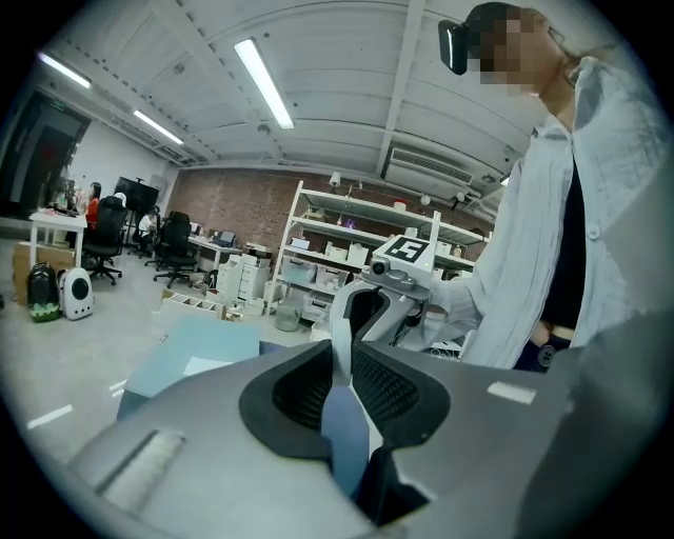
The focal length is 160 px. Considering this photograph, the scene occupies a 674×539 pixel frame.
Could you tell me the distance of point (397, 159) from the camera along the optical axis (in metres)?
2.11

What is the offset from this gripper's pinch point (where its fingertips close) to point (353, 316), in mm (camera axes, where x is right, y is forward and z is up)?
(8, 73, -8)

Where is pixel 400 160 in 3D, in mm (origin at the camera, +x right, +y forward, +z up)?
(935, 2097, 1603)

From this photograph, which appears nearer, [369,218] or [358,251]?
[358,251]

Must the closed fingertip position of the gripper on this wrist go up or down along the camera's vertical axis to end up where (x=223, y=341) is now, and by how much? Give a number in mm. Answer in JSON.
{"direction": "down", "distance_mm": 136}

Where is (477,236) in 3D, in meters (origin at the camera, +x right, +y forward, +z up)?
(2.091, 1.952, 0.434)

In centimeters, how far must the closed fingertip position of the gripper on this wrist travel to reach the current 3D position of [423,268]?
13.3

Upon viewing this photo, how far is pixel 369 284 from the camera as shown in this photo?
0.22 metres

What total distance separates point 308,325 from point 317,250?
1.18m

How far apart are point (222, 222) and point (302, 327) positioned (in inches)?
107.87

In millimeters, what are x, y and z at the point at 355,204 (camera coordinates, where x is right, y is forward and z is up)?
(221, 2139, 843)

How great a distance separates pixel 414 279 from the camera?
0.655 ft

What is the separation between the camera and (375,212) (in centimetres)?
222.0

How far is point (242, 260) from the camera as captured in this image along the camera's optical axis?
2192 millimetres

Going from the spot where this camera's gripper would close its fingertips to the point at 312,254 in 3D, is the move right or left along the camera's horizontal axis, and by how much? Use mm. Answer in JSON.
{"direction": "left", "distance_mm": 381}

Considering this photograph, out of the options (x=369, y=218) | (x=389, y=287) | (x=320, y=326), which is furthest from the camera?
(x=369, y=218)

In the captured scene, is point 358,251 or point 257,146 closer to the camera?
point 358,251

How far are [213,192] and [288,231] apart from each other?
8.589 ft

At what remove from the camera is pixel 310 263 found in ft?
6.64

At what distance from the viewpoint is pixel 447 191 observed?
2436 mm

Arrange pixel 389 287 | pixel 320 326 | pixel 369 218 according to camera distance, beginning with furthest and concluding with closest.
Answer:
1. pixel 369 218
2. pixel 320 326
3. pixel 389 287

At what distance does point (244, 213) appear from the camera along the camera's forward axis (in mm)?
2826

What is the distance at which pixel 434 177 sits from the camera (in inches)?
87.31

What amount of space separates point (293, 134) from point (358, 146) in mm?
1125

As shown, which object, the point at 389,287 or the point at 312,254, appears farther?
the point at 312,254

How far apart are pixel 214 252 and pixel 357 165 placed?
133.46 inches

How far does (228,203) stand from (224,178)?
727 millimetres
